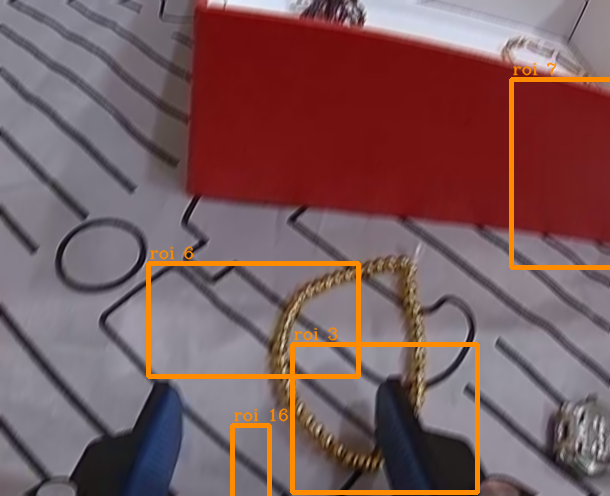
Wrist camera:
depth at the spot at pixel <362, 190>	6.5 inches
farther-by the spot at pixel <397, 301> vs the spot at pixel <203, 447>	1.5 inches
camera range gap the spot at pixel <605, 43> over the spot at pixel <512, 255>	3.8 inches
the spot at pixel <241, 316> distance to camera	5.7 inches
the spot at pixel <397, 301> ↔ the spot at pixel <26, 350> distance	4.1 inches
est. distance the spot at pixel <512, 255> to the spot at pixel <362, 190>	2.3 inches
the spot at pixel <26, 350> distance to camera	4.8 inches
